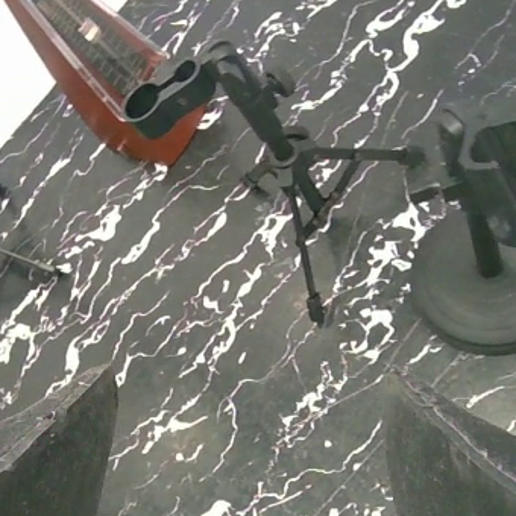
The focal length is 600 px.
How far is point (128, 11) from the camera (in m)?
0.730
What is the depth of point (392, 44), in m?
0.543
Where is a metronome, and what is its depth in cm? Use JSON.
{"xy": [97, 59], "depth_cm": 52.1}
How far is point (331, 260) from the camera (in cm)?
49.2
